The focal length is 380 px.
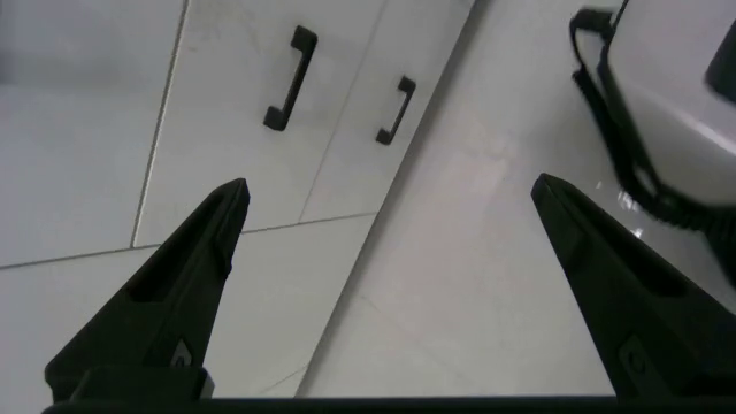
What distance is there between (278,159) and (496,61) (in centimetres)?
47.8

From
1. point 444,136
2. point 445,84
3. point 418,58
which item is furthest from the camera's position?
point 444,136

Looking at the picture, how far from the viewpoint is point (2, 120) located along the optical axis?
0.231m

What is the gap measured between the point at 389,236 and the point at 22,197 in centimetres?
50.7

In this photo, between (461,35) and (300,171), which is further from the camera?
(461,35)

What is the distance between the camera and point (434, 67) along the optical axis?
52.2 centimetres

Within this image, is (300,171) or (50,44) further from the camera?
(300,171)

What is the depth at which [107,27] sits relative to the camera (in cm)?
24.3

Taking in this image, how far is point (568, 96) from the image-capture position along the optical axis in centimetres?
61.6

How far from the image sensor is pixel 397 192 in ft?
2.050

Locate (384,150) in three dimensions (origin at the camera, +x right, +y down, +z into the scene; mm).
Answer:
(22, -95, 533)

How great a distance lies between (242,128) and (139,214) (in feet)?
0.385

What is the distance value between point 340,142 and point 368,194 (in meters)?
0.122

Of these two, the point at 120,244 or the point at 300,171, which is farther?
the point at 300,171

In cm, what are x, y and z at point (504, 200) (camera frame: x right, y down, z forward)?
(24.7, -2.9, 68.3)

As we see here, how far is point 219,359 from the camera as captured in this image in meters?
0.507

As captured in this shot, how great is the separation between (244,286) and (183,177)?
0.180 meters

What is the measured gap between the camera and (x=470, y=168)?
71.0 centimetres

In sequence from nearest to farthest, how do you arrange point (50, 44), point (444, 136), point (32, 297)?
point (50, 44)
point (32, 297)
point (444, 136)

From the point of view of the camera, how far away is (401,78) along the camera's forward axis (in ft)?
1.584

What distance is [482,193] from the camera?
2.307 ft

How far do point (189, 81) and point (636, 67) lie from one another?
1.776ft

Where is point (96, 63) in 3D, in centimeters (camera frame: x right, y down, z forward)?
(-18.4, -10.3, 24.9)
